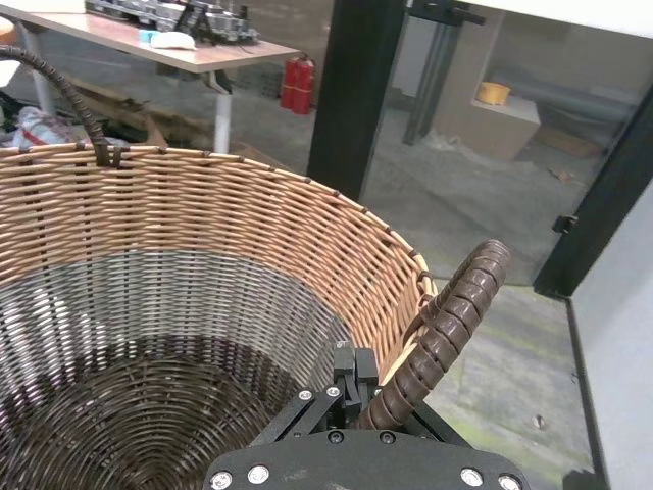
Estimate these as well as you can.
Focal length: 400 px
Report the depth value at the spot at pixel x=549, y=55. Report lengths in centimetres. 121.0 centimetres
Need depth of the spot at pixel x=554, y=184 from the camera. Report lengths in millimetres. 1431 millimetres
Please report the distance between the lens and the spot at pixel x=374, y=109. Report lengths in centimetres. 155.7 centimetres
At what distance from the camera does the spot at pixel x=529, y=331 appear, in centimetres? 161.6 centimetres
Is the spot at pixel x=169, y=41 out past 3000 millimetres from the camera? no
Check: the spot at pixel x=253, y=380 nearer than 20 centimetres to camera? no
